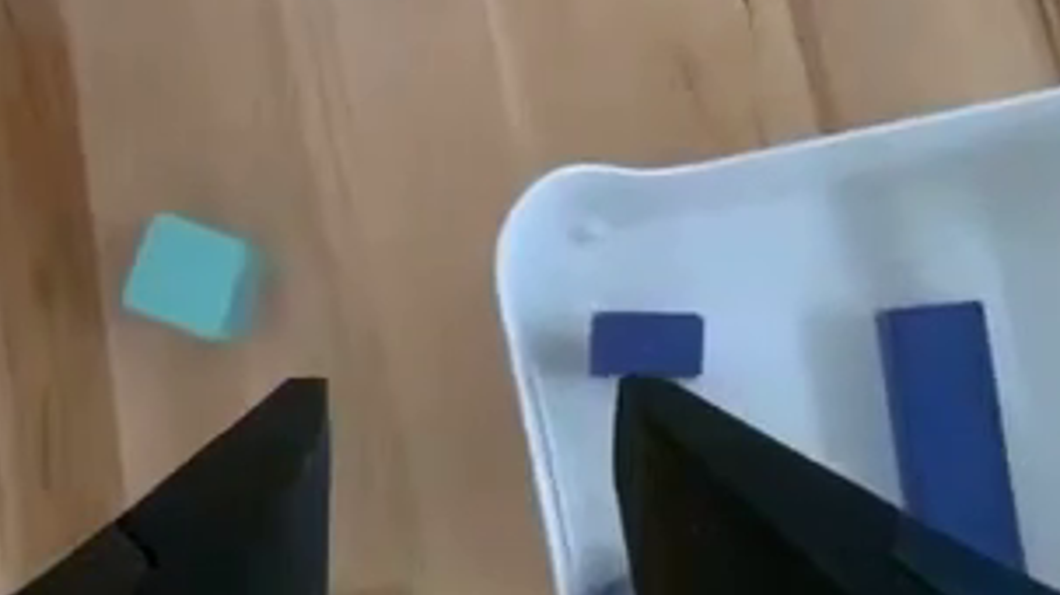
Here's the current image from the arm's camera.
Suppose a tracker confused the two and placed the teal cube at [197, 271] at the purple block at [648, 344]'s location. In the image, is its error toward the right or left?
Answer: Right.
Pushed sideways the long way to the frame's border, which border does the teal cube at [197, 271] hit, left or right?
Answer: Right.
